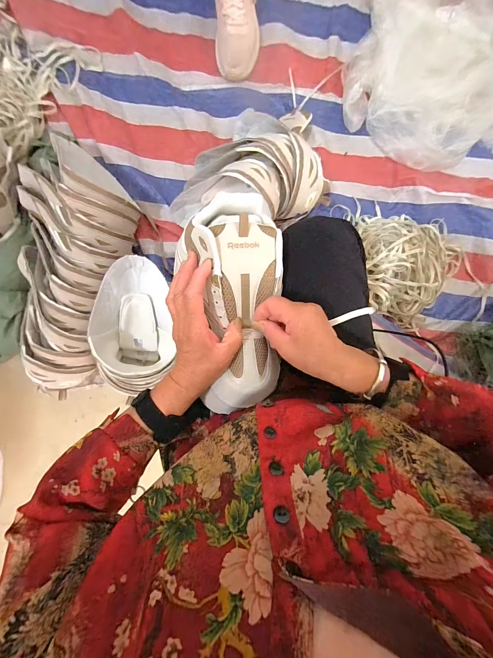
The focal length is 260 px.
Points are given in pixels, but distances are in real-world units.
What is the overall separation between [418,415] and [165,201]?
0.70 meters

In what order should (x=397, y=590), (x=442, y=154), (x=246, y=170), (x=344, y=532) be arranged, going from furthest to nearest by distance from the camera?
(x=442, y=154) → (x=246, y=170) → (x=344, y=532) → (x=397, y=590)

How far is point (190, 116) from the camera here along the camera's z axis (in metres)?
0.66

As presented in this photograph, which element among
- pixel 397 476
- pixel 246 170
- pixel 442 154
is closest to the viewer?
pixel 397 476

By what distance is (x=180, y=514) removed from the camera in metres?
0.20

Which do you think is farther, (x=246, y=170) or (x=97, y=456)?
(x=246, y=170)

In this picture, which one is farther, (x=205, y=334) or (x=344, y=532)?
(x=205, y=334)

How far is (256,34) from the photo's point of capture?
2.058 ft

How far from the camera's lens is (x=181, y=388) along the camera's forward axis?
0.31 metres

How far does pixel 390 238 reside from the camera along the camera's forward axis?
61.7 cm

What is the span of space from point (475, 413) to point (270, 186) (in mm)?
518

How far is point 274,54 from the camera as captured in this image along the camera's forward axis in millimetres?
618

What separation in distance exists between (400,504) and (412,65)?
33.09 inches

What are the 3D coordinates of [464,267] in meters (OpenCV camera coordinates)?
(0.588, -0.165, 0.707)

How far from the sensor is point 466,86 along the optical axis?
24.10 inches

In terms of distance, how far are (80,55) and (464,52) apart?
2.880 feet

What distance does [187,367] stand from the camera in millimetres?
305

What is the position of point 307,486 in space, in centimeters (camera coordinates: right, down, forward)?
(5.0, 12.9, 21.1)

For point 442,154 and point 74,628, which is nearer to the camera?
point 74,628

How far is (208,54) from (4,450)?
121.6cm

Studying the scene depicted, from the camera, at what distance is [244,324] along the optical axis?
337 millimetres

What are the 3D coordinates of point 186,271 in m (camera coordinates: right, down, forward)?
(-0.072, -0.068, 0.312)

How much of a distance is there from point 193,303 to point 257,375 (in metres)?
0.12
